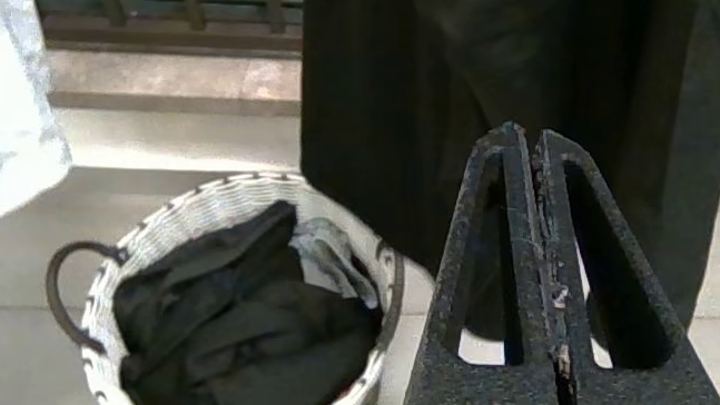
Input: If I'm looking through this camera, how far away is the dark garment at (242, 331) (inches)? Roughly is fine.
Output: The dark garment at (242, 331) sits about 35 inches away.
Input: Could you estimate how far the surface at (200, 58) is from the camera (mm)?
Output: Approximately 1215 millimetres.
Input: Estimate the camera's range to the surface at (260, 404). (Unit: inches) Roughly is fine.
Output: Roughly 33 inches.
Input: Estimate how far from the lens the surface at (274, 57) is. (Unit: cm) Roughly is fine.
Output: The depth is 120 centimetres.
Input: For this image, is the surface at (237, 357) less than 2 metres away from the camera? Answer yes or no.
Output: yes
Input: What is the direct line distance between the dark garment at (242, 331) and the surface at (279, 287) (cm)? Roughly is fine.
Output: approx 8 centimetres
